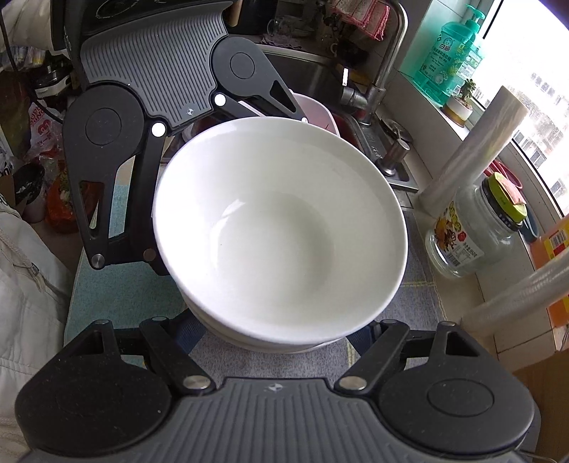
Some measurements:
Input: Tell me the distance between the point at (213, 250) and the point at (200, 34).
Options: 11 cm | 6 cm
Output: 11 cm
Input: Is the point at (205, 165) or is the point at (120, 324) the farther one from the camera?
Options: the point at (120, 324) | the point at (205, 165)
Output: the point at (120, 324)
Input: How far away from the viewer does the point at (345, 289) sit?
Options: 11 cm | 6 cm
Output: 11 cm
Input: Estimate depth: the point at (200, 34).
Options: 7 cm | 4 cm | 10 cm | 15 cm
Output: 10 cm
